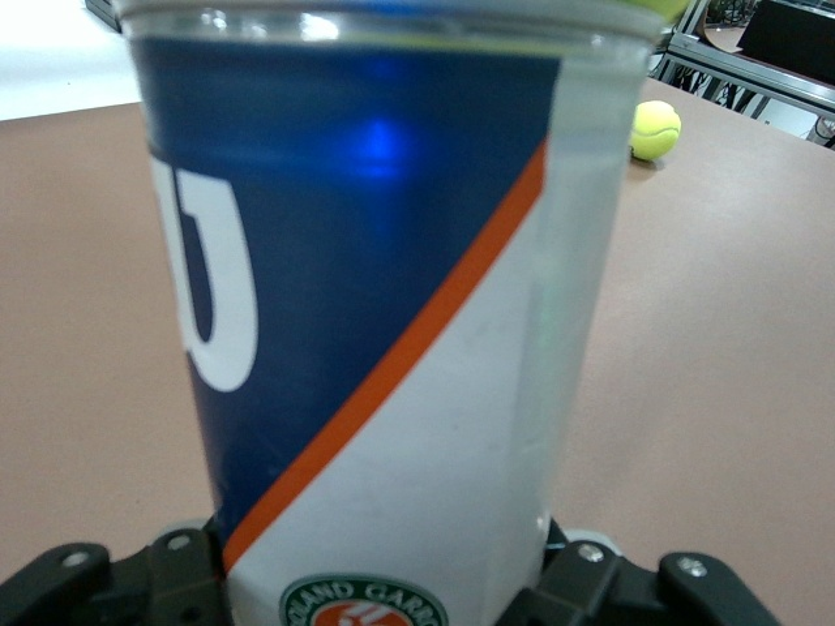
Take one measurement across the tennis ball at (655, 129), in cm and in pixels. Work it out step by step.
Physical span ≈ 6.7 cm
Opposite edges: (655, 101), (655, 158)
Span in pixels = 158 − 101 = 57 px
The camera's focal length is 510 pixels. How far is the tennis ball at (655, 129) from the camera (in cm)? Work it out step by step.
Distance from the camera = focal length × physical span ÷ span in pixels = 510 × 6.7 ÷ 57 = 59.9 cm
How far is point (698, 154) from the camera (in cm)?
68.8
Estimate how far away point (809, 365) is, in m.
0.38
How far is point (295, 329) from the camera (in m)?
0.08
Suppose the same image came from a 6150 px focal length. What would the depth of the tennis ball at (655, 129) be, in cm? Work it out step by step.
Distance from the camera = focal length × physical span ÷ span in pixels = 6150 × 6.7 ÷ 57 = 722.9 cm
